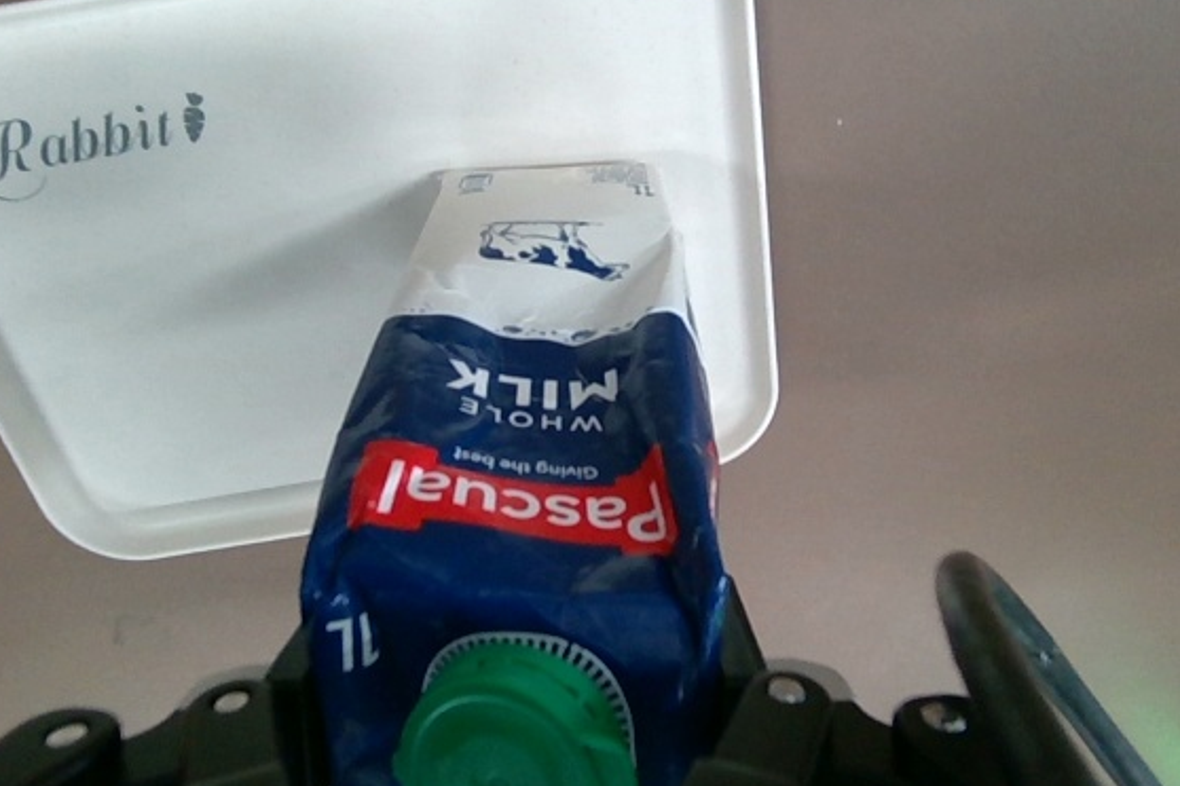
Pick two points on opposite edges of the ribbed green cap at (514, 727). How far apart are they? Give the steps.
True span ≈ 2.9 cm
Endpoints: (404, 727), (620, 727)
Apparent span = 620 - 404 = 216 px
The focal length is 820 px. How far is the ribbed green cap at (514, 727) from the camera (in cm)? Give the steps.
Distance from the camera = focal length × true span / apparent span = 820 × 2.9 / 216 = 11.0 cm
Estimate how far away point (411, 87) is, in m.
0.28
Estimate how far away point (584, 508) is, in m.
0.13
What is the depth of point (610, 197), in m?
0.25
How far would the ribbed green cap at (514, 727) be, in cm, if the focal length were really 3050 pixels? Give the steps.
Distance from the camera = focal length × true span / apparent span = 3050 × 2.9 / 216 = 40.9 cm
